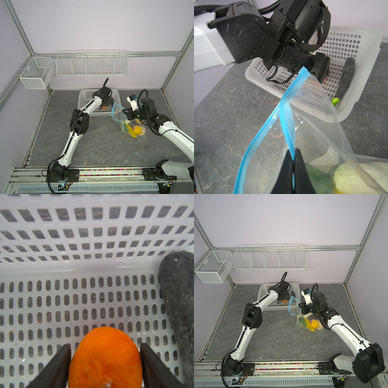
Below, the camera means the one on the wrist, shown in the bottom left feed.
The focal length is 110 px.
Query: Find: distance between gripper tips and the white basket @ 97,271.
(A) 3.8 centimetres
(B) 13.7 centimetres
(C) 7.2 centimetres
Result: (C)
